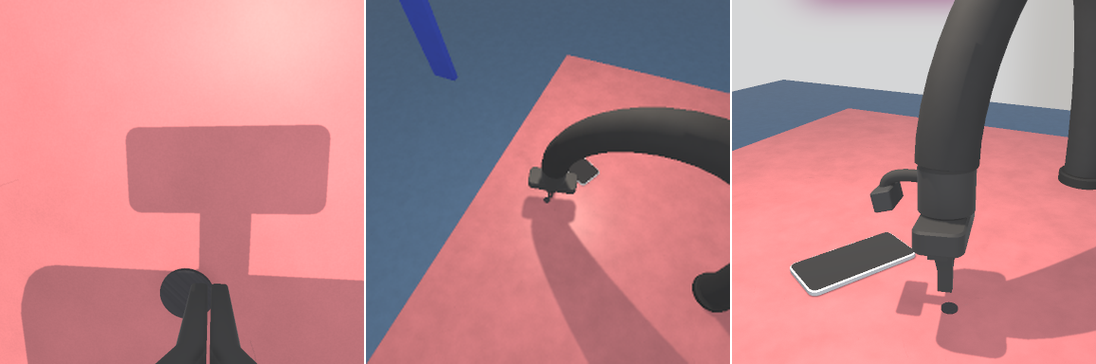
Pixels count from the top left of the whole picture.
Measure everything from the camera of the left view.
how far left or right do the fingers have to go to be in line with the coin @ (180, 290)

Roughly 0.01 metres left.

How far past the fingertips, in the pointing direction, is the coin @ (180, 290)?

0.02 metres along the approach axis.

